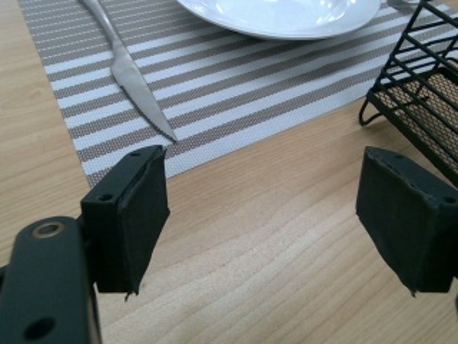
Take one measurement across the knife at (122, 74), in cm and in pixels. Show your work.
Actual size: about 2.1 cm
Edges: (114, 79), (137, 66)
Size in pixels = sqrt((137 - 114)^2 + (79 - 66)^2) = 26 px
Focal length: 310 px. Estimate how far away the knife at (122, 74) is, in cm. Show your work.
Distance from the camera = focal length * actual size / size in pixels = 310 * 2.1 / 26 = 25.0 cm
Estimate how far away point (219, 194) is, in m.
0.194
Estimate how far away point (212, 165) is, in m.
0.207
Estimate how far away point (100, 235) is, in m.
0.074
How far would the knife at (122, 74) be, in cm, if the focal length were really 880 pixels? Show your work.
Distance from the camera = focal length * actual size / size in pixels = 880 * 2.1 / 26 = 71.1 cm
